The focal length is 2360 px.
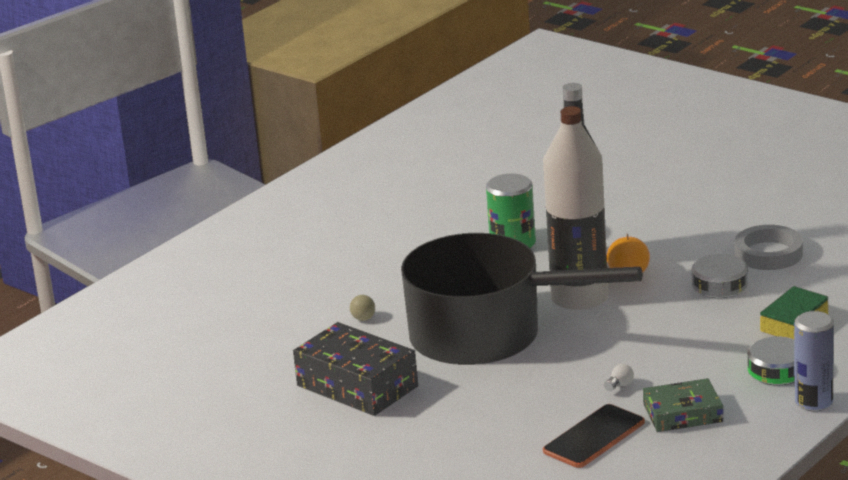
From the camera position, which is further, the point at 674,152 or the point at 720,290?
the point at 674,152

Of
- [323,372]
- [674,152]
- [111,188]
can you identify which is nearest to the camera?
[323,372]

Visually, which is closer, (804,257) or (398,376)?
(398,376)

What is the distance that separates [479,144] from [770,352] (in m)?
0.911

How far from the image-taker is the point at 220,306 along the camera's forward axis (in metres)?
3.661

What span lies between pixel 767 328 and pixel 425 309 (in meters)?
0.503

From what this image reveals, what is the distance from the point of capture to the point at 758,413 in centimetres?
327.7

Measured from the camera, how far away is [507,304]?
11.212 ft

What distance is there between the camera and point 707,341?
3458 millimetres

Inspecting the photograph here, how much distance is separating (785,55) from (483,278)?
2.547 meters

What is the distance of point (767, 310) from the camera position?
3.459 meters

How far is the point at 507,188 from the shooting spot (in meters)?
3.701

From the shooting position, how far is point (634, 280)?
3372 mm

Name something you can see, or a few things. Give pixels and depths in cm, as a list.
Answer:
- box (356, 368): 334.3 cm

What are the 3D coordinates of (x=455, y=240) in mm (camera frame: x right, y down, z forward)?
(48, 1, 3569)

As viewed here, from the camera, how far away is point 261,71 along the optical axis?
16.122 ft

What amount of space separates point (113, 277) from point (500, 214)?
0.628 metres

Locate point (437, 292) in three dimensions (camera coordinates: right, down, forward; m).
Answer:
(0.021, 0.080, 3.594)
